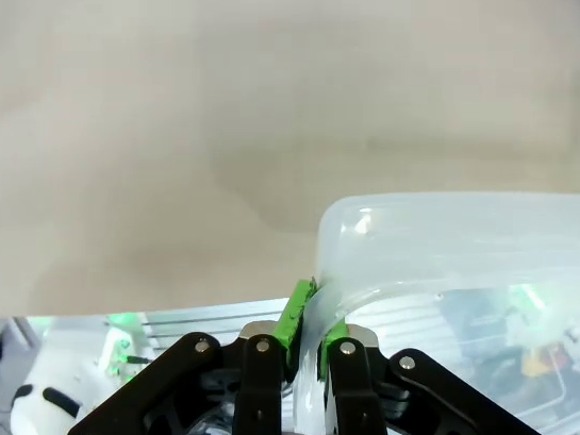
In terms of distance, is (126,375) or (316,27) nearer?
(316,27)

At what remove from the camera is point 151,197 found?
336 mm

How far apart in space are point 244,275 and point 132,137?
17.1 cm

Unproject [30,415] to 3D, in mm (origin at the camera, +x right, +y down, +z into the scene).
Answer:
(-351, 270, 388)

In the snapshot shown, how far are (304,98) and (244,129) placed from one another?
0.183ft

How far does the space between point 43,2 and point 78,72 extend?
0.248ft

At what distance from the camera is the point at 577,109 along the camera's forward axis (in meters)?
0.308

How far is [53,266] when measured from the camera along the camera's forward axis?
0.368 metres

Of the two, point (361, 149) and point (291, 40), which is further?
point (361, 149)

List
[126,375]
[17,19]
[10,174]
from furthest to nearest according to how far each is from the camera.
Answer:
[126,375] → [10,174] → [17,19]

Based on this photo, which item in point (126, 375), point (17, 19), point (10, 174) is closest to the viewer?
point (17, 19)

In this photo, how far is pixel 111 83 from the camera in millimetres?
285

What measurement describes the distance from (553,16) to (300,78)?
0.828 feet

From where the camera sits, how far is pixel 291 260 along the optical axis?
0.374 m

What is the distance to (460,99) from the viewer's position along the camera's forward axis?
0.997ft

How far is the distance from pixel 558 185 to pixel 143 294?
1.521ft

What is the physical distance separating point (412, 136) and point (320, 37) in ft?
0.380

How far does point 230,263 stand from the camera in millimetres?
373

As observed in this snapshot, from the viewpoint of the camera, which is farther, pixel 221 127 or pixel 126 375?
pixel 126 375

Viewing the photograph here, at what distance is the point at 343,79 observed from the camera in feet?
0.966

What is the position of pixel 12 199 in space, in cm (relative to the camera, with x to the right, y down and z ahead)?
(-28.9, -1.7, 32.9)

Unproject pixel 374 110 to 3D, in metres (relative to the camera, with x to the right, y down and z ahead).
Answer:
(0.070, -0.089, 0.307)

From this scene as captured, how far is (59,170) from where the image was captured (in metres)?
0.318
